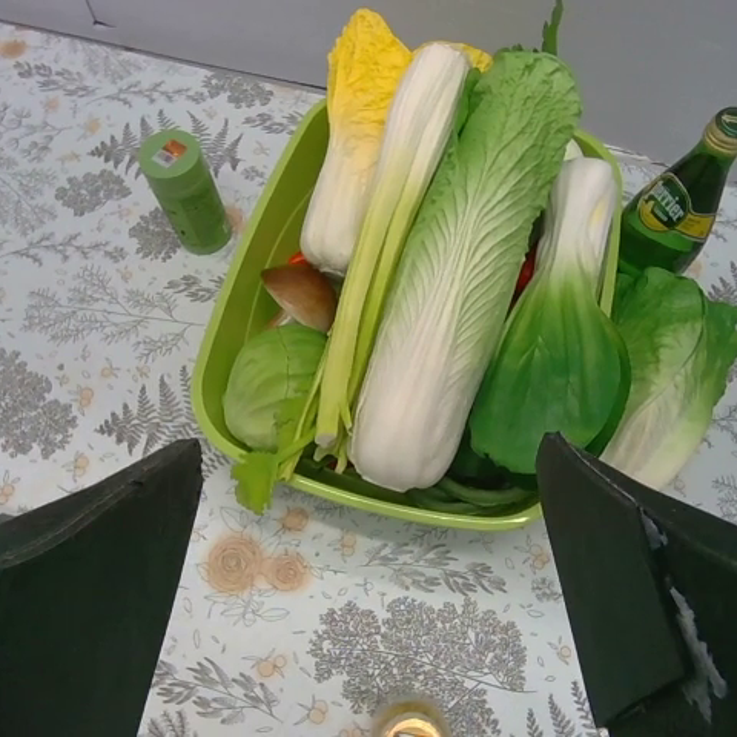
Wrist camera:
the lid at [731, 131] left/right of gripper: right
left or right the green pill bottle: left
end effector to the green pill bottle axial: 348 millimetres
